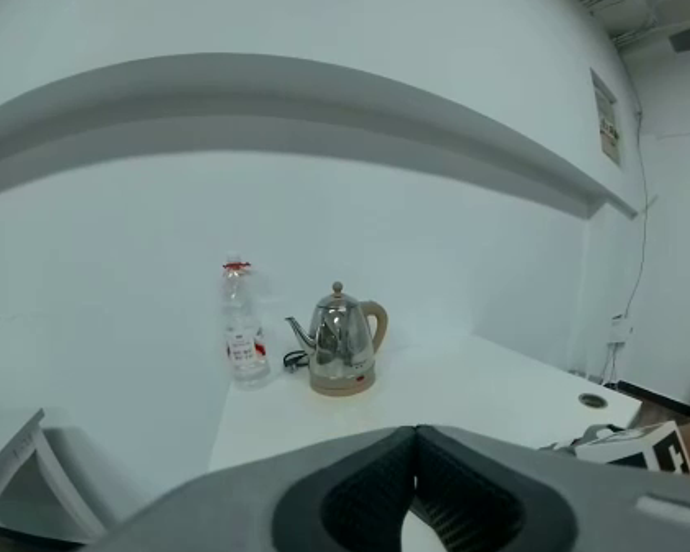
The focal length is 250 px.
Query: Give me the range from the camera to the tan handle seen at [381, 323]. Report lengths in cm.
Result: 62.2cm.
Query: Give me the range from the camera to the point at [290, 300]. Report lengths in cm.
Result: 65.7cm.
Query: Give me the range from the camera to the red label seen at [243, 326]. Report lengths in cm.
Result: 55.5cm.
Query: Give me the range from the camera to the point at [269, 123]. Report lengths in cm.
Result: 60.4cm.
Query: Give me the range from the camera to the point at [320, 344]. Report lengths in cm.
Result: 52.2cm.
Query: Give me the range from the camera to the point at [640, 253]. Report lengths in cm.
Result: 81.2cm.
